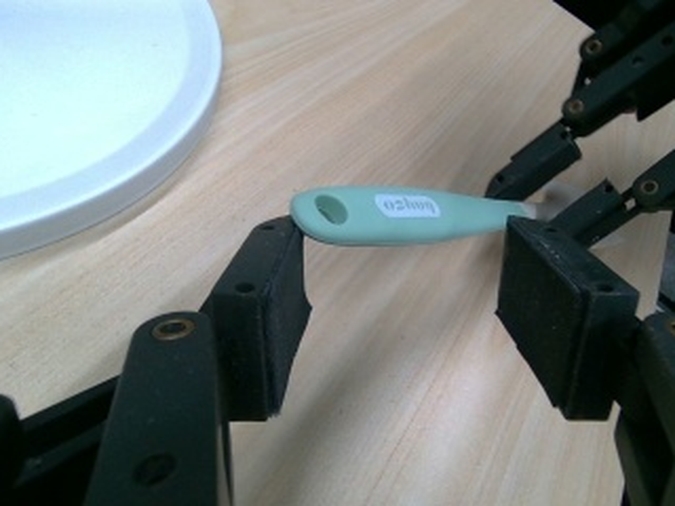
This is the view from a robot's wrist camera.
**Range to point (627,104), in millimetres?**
Around 157 millimetres

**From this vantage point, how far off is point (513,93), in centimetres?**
Around 27.6 centimetres

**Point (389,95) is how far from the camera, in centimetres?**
Around 23.6 centimetres

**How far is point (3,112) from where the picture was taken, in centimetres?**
Around 15.3 centimetres

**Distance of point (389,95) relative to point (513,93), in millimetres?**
Around 94 millimetres

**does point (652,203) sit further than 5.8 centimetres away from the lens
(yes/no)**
Yes

